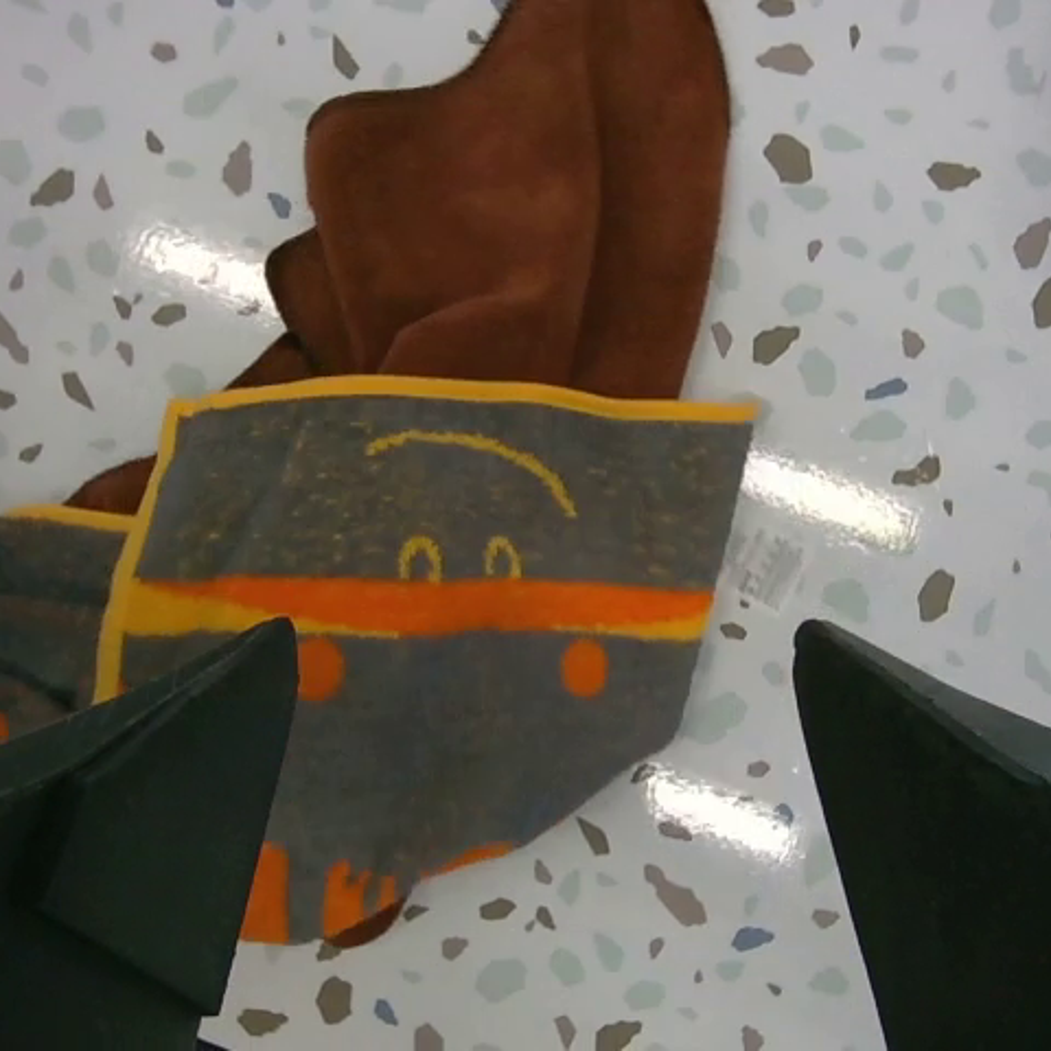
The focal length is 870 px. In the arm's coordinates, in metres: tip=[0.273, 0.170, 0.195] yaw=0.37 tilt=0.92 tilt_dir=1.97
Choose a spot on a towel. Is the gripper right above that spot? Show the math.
Towel: at (517, 213)
Going straight down, the gripper lands at: (567, 610)
Error right in the image ≈ -0.019 m
Error up in the image ≈ 0.146 m
Image right, in the arm's axes = (cos(yaw), sin(yaw)) = (cos(0.37), sin(0.37)) = (0.932, 0.362)
Image up, in the arm's axes = (-sin(yaw), cos(yaw)) = (-0.362, 0.932)
Move = error right × image right + error up × image up = -0.019 × (0.932, 0.362) + 0.146 × (-0.362, 0.932) = (-0.071, 0.129) m
Goal = tip + move = (0.273, 0.170) + (-0.071, 0.129) = (0.202, 0.299) m
Distance to move = √((-0.071)² + 0.129²) = 0.147 m
Lined up (within 0.02 m)? 0.147 ≥ 0.02, so no
